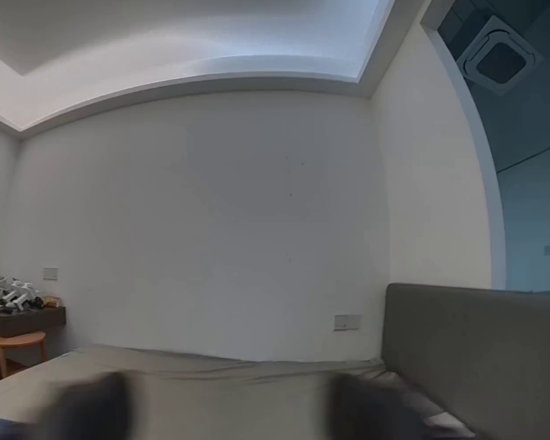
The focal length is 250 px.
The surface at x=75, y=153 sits 1.57 metres from the camera.
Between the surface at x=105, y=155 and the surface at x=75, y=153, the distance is 0.34 metres.
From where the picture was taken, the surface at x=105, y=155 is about 1.58 metres away.
